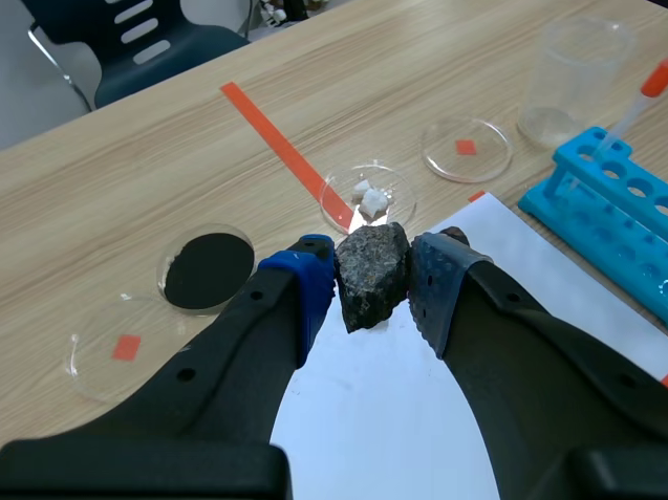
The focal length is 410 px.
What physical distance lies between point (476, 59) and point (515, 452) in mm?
528

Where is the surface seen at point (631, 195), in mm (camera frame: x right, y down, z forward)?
(211, -39, 289)

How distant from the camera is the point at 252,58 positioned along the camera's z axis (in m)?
0.556

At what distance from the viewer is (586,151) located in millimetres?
325

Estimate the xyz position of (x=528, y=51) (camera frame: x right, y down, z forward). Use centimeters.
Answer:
(24.3, -24.9, 51.6)

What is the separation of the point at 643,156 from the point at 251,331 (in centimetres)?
46.8

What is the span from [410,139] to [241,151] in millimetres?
183

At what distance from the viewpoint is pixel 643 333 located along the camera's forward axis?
1.005ft

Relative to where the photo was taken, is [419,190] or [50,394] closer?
[50,394]

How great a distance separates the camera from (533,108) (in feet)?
1.345

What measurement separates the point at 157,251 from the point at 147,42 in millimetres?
950

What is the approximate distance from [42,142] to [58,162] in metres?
0.052

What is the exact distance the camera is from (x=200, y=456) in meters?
0.052

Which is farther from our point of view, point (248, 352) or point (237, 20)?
point (237, 20)

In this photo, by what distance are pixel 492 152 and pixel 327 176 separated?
0.560 ft

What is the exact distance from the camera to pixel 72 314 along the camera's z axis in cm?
35.6

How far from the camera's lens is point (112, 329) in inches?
13.56

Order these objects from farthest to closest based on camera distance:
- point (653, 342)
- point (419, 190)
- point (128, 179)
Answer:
point (128, 179), point (419, 190), point (653, 342)

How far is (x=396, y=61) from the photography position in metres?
0.526

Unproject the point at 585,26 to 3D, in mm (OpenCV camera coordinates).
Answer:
(239, -213, 391)

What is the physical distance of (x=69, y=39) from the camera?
3.248ft

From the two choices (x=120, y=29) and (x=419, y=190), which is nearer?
(x=419, y=190)

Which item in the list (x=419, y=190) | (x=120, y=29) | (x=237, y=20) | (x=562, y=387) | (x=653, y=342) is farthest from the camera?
(x=237, y=20)
